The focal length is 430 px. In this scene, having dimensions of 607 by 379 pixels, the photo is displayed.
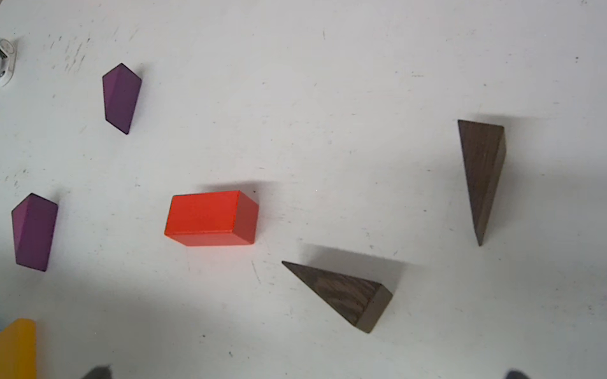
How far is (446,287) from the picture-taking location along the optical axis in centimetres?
25.4

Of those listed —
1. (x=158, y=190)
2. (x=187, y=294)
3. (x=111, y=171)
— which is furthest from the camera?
(x=111, y=171)

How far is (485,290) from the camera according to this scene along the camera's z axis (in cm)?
24.5

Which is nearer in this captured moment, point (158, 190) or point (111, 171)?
point (158, 190)

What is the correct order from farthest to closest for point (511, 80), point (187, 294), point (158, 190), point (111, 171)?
point (111, 171), point (158, 190), point (187, 294), point (511, 80)

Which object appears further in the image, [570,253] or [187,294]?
[187,294]

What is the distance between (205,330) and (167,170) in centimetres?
14.0

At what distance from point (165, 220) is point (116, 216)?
0.057 m

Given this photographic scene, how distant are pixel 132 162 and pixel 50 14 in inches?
13.48

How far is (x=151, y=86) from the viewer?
0.433 metres

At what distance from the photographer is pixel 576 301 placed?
0.227 m

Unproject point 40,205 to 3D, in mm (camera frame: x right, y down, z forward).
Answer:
(-249, 12, 402)

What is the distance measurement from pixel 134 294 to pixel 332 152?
0.186m

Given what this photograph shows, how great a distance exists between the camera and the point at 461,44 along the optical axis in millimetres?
307

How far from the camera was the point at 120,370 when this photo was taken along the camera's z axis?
319 mm

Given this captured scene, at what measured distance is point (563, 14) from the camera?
0.286m

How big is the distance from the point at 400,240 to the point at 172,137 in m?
0.230

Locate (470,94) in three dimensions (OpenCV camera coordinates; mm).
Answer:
(113, -62, 291)

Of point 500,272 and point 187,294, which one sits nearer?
point 500,272

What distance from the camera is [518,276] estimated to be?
0.790 feet

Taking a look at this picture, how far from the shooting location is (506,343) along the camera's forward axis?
0.762ft

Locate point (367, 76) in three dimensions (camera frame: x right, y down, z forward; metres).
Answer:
(0.050, -0.083, 0.330)

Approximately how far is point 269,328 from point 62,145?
0.318 metres
